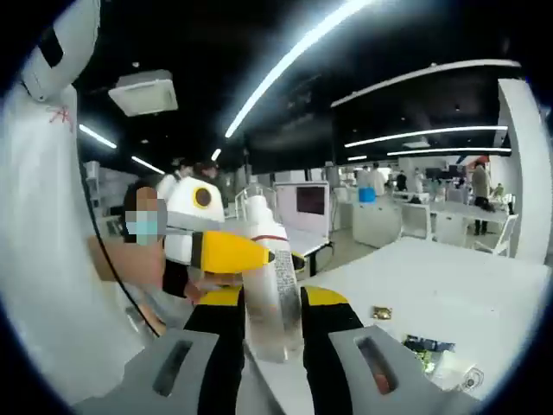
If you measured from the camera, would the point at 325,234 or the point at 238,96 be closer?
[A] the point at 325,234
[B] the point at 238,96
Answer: [A] the point at 325,234
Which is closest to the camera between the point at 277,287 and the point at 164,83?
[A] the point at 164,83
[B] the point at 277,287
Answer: [B] the point at 277,287
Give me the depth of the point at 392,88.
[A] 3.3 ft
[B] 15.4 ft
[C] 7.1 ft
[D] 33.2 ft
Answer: [C] 7.1 ft
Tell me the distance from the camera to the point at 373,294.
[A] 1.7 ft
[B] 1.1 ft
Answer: [A] 1.7 ft
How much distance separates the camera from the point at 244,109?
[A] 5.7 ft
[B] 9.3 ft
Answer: [B] 9.3 ft
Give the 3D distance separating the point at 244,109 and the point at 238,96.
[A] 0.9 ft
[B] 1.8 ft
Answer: [A] 0.9 ft
